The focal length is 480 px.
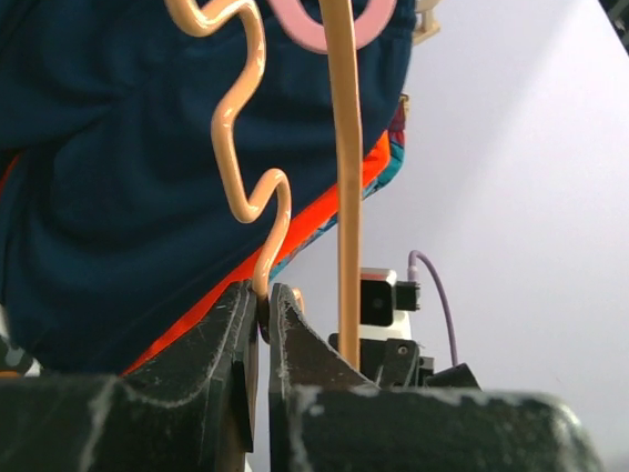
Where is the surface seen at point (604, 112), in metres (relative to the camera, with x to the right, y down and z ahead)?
(0.497, -0.212, 0.859)

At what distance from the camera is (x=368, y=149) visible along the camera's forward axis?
43.9 cm

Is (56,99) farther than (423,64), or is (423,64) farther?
(423,64)

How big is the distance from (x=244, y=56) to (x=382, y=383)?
310 mm

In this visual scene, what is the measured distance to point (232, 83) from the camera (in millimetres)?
444

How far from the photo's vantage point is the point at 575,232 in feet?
2.82

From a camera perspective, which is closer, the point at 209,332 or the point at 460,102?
the point at 209,332

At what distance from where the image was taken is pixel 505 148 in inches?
33.63

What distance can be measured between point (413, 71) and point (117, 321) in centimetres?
65.3

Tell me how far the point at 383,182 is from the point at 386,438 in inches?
21.98

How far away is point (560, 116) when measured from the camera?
2.810 feet

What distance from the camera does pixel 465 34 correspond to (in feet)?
2.79

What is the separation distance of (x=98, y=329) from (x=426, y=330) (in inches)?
22.10

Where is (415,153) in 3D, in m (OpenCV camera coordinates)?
(0.173, -0.142, 0.849)

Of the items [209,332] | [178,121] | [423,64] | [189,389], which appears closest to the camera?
[189,389]

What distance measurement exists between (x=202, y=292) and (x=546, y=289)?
0.64 meters

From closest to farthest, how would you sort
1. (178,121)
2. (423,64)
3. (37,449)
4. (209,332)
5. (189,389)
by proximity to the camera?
(37,449), (189,389), (209,332), (178,121), (423,64)

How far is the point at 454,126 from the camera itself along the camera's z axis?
85.0cm

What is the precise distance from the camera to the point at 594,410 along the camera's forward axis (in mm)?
859

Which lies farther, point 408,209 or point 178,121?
point 408,209

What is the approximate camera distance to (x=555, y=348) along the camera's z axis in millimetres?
859

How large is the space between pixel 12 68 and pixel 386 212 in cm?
59.2

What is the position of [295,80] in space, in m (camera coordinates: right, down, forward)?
(-0.018, -0.140, 0.433)
